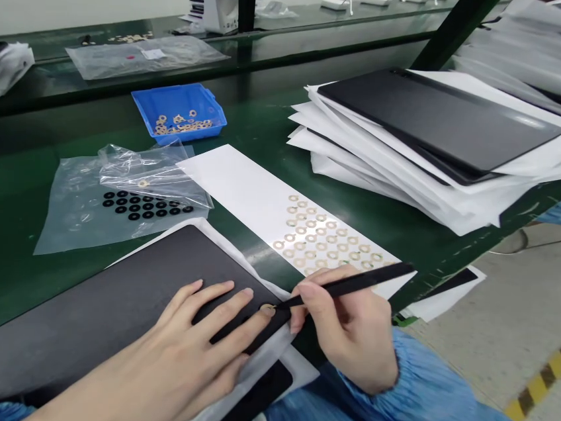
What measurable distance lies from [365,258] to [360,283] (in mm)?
112

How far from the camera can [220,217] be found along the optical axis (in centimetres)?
24.8

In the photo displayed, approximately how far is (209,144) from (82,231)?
0.247 meters

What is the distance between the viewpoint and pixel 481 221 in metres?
0.270

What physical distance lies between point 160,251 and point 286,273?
0.136 m

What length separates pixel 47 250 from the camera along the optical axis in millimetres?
173

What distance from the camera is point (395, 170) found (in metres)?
0.271

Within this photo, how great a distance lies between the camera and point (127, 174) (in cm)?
25.9

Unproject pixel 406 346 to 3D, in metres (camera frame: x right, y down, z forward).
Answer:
(0.097, 0.143, 0.183)

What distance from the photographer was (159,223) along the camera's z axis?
0.720ft

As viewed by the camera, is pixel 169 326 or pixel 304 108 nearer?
pixel 169 326

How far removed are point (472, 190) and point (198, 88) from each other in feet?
1.392

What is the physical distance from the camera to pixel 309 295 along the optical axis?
150mm

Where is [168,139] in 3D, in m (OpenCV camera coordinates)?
(-0.168, -0.143, 0.286)

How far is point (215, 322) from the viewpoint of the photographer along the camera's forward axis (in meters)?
0.134

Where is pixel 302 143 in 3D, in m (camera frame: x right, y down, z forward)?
(0.027, -0.130, 0.319)

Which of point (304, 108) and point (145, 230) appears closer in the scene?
point (145, 230)

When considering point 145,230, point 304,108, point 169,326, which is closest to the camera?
point 169,326

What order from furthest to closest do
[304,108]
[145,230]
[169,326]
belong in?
[304,108], [145,230], [169,326]

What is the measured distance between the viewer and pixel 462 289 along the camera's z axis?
29.38 inches

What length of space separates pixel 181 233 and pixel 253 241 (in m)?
0.082

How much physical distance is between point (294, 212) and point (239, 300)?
6.05 inches
